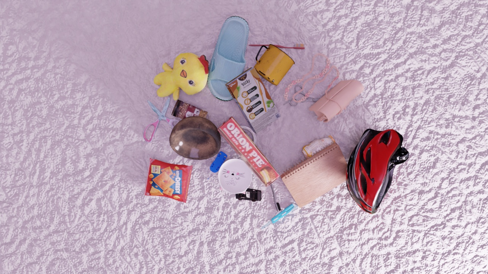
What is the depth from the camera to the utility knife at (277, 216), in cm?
120.8
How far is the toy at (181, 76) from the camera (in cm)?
112.0
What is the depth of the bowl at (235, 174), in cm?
116.3
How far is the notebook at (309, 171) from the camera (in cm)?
115.5
